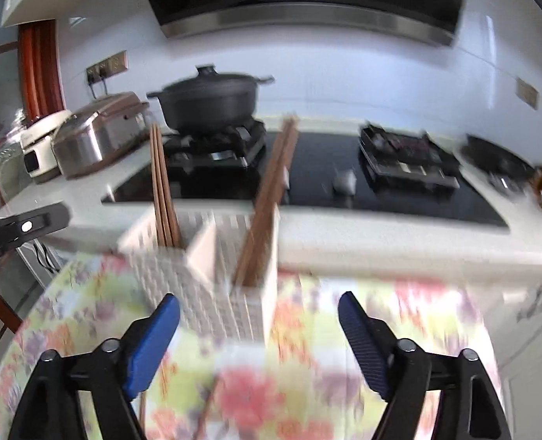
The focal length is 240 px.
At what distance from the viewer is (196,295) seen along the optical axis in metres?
0.219

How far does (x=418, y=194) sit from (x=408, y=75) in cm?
52.2

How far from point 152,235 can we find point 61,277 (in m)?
0.342

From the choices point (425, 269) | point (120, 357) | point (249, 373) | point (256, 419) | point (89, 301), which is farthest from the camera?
point (89, 301)

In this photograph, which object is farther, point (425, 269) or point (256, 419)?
point (425, 269)

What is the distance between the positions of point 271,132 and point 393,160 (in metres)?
0.397

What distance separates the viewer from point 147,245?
0.798ft

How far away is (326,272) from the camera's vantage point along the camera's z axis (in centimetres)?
33.0

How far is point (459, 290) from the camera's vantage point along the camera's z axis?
0.299 metres

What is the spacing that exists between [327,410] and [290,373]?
0.064 m

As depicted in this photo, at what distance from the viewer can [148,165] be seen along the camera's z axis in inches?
20.67

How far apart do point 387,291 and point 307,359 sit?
0.156 m

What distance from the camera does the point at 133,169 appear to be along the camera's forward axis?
1.777 feet

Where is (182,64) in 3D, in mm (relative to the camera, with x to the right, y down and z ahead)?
(-307, -565, 687)

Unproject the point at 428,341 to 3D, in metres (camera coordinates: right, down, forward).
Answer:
(0.218, 0.160, 0.244)

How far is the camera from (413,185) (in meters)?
0.408

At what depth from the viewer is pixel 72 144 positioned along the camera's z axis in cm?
48.3

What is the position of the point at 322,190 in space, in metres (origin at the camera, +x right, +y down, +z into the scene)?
(0.082, -0.048, 0.378)

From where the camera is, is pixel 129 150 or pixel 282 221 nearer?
pixel 282 221

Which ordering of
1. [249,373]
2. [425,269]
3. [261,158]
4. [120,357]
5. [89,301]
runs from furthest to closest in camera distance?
[261,158] > [89,301] > [425,269] > [249,373] > [120,357]

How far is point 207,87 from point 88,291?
1.441ft

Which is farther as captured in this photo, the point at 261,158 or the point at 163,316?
the point at 261,158

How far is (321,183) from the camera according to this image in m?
0.398
